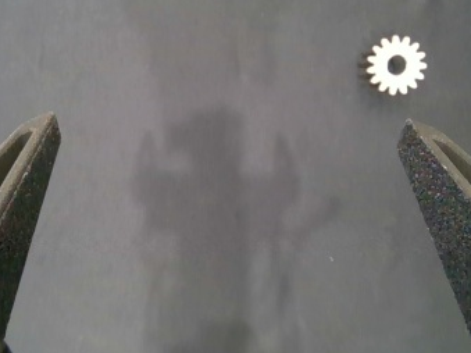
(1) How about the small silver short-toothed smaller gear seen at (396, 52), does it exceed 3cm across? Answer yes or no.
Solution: Yes.
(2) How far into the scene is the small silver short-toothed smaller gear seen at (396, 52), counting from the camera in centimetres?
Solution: 32.8cm.
